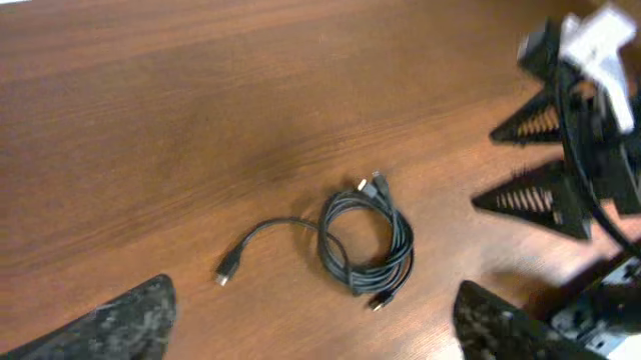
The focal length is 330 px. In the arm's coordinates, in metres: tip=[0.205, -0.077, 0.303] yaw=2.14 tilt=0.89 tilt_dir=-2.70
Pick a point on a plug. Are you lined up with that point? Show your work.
Plug: at (225, 270)
Where the gripper would land if lowered straight down: (276, 318)
Gap right in the image ≈ -0.064 m
Gap up in the image ≈ 0.053 m
Image right, in the arm's axes = (cos(yaw), sin(yaw)) = (cos(2.14), sin(2.14)) = (-0.539, 0.842)
Image up, in the arm's axes = (-sin(yaw), cos(yaw)) = (-0.842, -0.539)
Move = gap right × image right + gap up × image up = -0.064 × (-0.539, 0.842) + 0.053 × (-0.842, -0.539) = (-0.010, -0.082) m
New position = tip + move = (0.205, -0.077) + (-0.010, -0.082) = (0.195, -0.159) m
Length of the move = √((-0.010)² + (-0.082)²) = 0.083 m
Lined up (within 0.02 m)? 0.083 ≥ 0.02, so no
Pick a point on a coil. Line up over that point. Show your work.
Coil: at (407, 245)
Where the gripper would land if lowered straight down: (276, 318)
Gap right in the image ≈ 0.165 m
Gap up in the image ≈ 0.090 m
Image right, in the arm's axes = (cos(yaw), sin(yaw)) = (cos(2.14), sin(2.14)) = (-0.539, 0.842)
Image up, in the arm's axes = (-sin(yaw), cos(yaw)) = (-0.842, -0.539)
Move = gap right × image right + gap up × image up = 0.165 × (-0.539, 0.842) + 0.090 × (-0.842, -0.539) = (-0.165, 0.090) m
New position = tip + move = (0.205, -0.077) + (-0.165, 0.090) = (0.040, 0.013) m
Length of the move = √((-0.165)² + 0.090²) = 0.188 m
Lined up before the move (within 0.02 m)? 0.188 ≥ 0.02, so no
